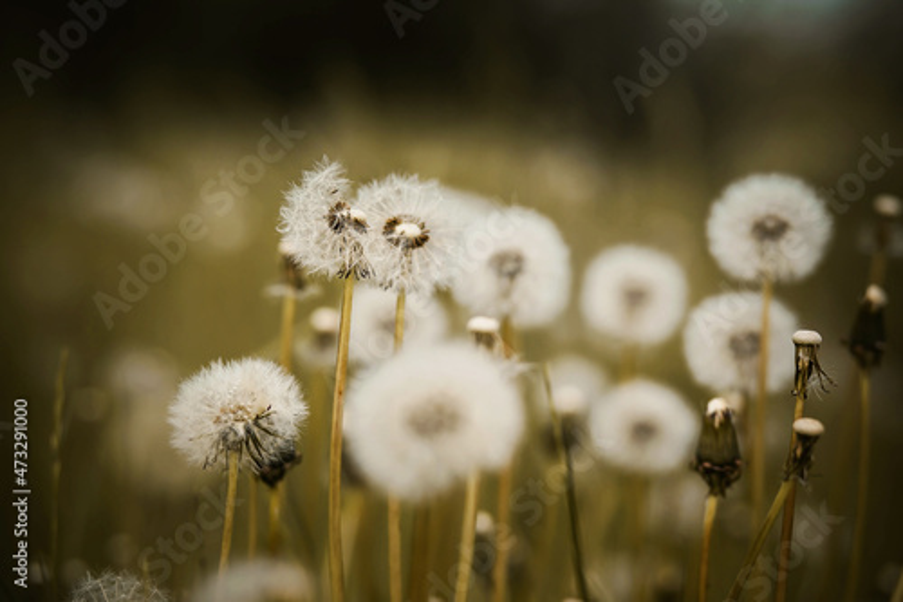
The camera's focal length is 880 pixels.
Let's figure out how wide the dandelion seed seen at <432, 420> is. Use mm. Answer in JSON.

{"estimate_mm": 45}

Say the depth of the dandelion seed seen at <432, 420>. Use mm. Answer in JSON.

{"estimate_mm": 224}

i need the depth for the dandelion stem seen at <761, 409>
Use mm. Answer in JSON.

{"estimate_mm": 286}

